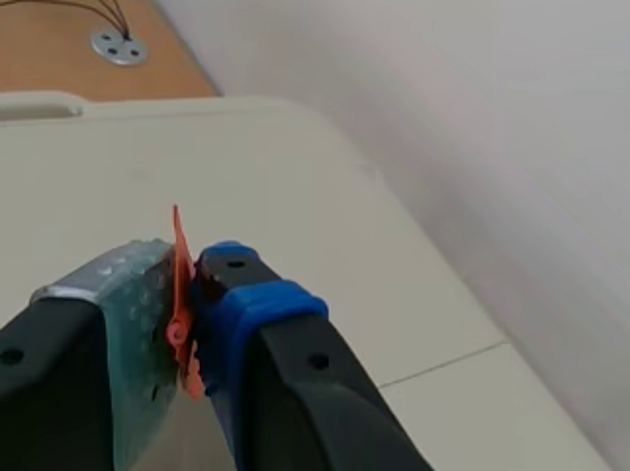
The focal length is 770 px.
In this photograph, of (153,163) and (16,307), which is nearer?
(16,307)

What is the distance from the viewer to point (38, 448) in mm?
84

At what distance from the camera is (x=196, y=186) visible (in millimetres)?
521

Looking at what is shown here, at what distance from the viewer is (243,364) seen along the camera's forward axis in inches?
4.05

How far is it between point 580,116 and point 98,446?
1.974ft

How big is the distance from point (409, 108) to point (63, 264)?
0.436m

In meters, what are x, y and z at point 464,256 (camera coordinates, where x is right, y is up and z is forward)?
(0.142, -0.021, 0.747)

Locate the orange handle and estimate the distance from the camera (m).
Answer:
[182, 288], 0.127 m

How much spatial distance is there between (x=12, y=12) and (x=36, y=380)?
37.70 inches

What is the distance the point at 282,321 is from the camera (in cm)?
10.2

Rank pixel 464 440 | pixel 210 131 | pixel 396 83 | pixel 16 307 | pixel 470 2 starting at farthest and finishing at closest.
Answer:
pixel 396 83 → pixel 470 2 → pixel 210 131 → pixel 464 440 → pixel 16 307

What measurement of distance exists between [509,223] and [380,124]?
17.9 cm

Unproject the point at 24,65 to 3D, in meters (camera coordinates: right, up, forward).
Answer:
(-0.336, 0.197, 0.868)

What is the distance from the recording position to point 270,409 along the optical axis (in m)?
0.094

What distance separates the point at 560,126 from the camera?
65.0 centimetres

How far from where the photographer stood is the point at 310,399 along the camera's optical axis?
0.268 feet

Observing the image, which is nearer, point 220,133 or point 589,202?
point 220,133

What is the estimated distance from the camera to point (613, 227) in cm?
62.9
